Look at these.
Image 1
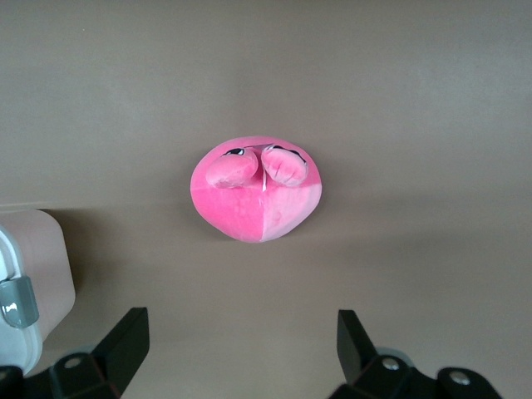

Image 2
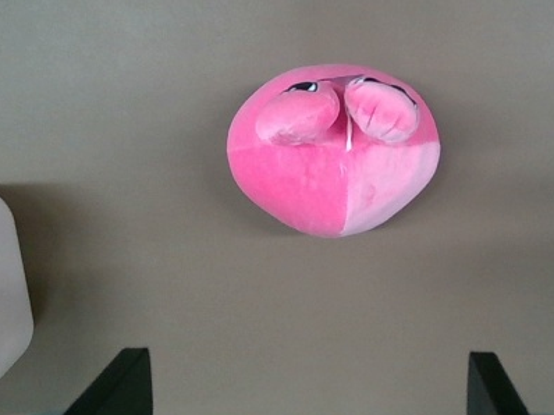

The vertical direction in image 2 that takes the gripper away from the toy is down.
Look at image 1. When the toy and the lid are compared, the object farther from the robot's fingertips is the lid.
